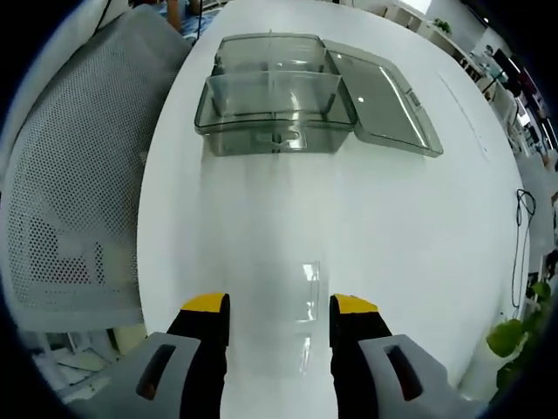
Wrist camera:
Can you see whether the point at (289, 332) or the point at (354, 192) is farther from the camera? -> the point at (354, 192)
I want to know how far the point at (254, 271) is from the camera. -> 13.2cm
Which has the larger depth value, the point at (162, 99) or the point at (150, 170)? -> the point at (162, 99)
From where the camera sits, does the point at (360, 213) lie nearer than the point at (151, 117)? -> yes
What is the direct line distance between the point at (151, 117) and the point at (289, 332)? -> 27.6cm
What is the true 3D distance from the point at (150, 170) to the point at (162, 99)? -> 12.4cm
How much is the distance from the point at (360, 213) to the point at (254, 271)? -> 9.7cm
